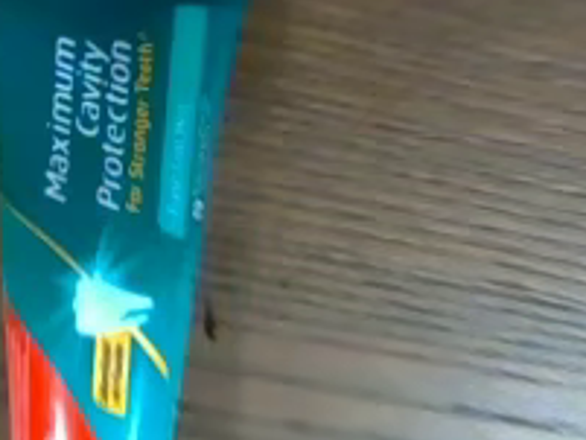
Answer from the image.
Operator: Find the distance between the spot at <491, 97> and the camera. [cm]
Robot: 13.4 cm
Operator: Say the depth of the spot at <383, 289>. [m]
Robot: 0.141 m
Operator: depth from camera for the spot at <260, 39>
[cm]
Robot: 12.7 cm
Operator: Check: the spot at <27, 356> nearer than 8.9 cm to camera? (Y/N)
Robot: N
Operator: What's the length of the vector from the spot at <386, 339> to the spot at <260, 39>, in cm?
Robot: 4.8 cm
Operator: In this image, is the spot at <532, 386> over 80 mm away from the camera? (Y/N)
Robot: Y
